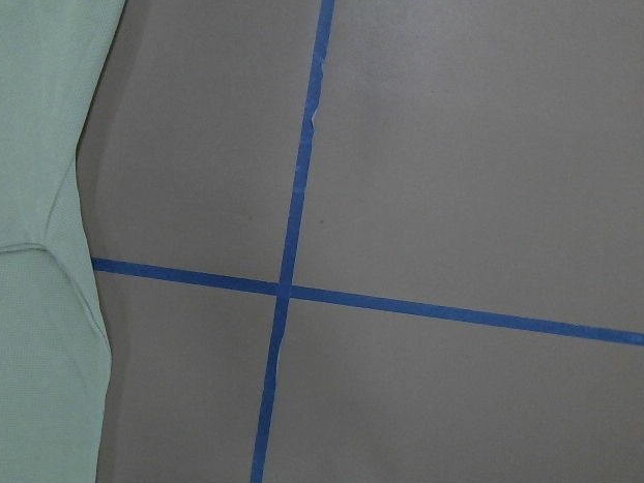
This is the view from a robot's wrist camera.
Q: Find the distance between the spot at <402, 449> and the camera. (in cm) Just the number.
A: 38.0
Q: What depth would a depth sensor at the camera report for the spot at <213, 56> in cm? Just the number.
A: 36.0
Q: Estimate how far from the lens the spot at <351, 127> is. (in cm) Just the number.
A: 36.5
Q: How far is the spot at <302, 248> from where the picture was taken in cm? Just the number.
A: 36.9
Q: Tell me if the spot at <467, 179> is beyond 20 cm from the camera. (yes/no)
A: Yes
